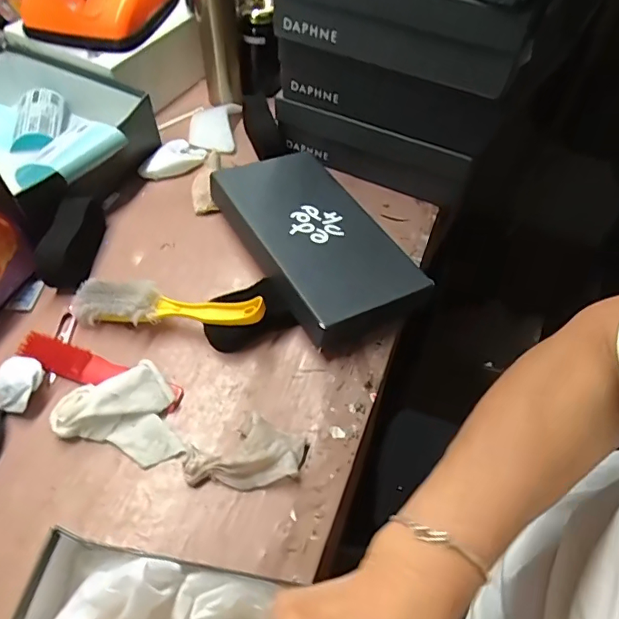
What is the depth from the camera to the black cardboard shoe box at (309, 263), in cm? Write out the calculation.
Edge pixels: (265, 160), (381, 326)
True span across the view ~ 26.1 cm
Span in the image = sqrt((381 - 265)**2 + (326 - 160)**2) = 203 px
Focal length ~ 500 px
Depth = focal length * true span / span in the image = 500 * 26.1 / 203 = 64.3 cm
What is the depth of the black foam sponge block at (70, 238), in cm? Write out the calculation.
Edge pixels: (90, 197), (51, 287)
True span across the view ~ 12.4 cm
Span in the image = sqrt((90 - 51)**2 + (287 - 197)**2) = 98 px
Depth = focal length * true span / span in the image = 500 * 12.4 / 98 = 63.3 cm
